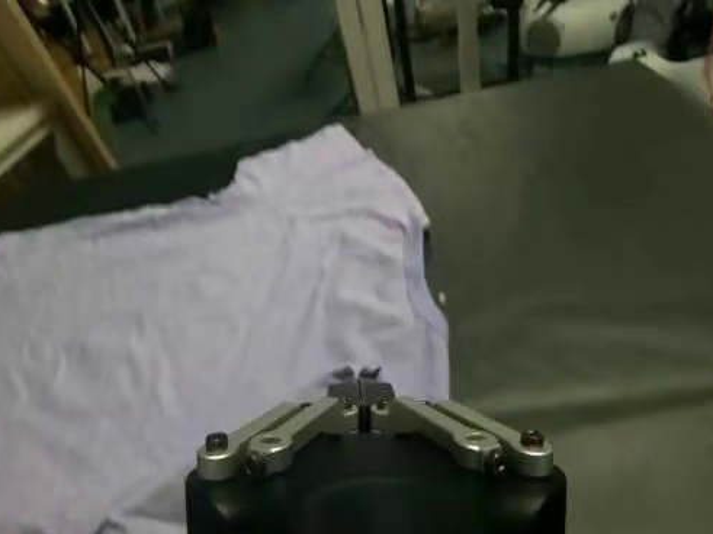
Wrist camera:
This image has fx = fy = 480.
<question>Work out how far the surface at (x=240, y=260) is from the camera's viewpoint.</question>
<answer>510 millimeters.</answer>
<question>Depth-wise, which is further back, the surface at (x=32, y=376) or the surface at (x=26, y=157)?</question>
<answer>The surface at (x=26, y=157).</answer>
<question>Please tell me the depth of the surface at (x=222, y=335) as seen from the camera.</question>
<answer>420 millimeters.</answer>
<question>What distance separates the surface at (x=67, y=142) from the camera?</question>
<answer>1262 millimeters.</answer>
